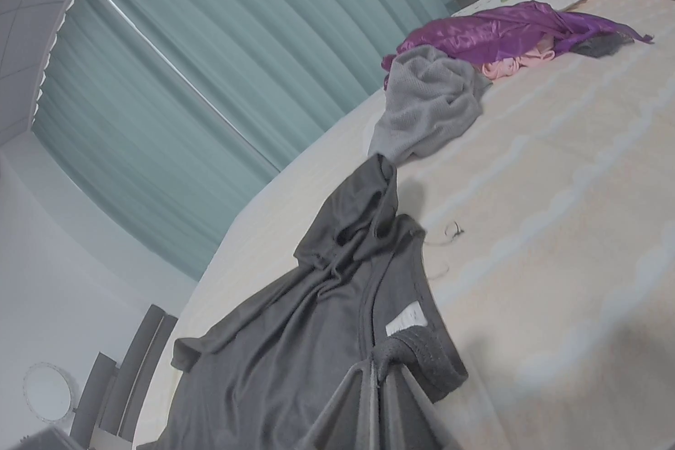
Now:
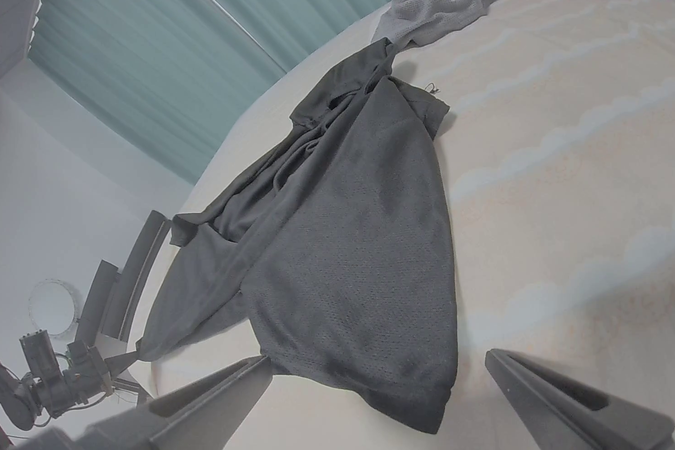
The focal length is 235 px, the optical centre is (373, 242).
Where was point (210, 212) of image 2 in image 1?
[215, 343]
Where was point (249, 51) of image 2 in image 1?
[242, 149]
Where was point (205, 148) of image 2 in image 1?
[204, 243]
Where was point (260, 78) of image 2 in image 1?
[253, 177]
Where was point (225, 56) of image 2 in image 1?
[220, 154]
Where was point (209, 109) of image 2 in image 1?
[206, 206]
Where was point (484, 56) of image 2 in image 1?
[502, 178]
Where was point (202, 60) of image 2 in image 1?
[198, 158]
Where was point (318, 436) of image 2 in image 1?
out of view
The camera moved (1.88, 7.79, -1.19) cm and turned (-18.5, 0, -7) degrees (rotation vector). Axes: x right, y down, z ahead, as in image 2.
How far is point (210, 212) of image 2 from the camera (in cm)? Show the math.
Same point in image 1: (215, 343)
Lens distortion: too large to triangulate
Estimated depth: about 38.1 cm
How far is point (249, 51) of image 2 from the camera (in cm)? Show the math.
Same point in image 1: (242, 149)
Lens distortion: too large to triangulate
Estimated depth: about 113.7 cm
